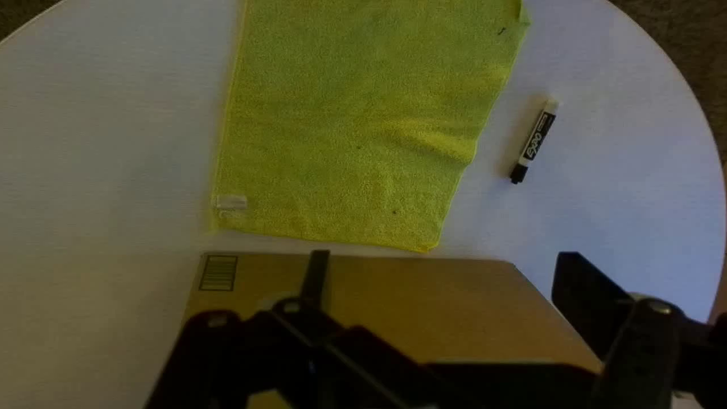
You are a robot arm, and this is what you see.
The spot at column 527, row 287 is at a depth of 0.564 m.
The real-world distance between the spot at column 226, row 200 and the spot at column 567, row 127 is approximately 0.457 m.
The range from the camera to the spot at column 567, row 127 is 0.560 m.
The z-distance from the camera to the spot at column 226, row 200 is 0.524 m.
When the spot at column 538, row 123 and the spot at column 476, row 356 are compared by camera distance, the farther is the spot at column 538, row 123.
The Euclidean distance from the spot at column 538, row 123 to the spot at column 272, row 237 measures 0.384 m.
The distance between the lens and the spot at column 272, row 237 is 0.559 m.
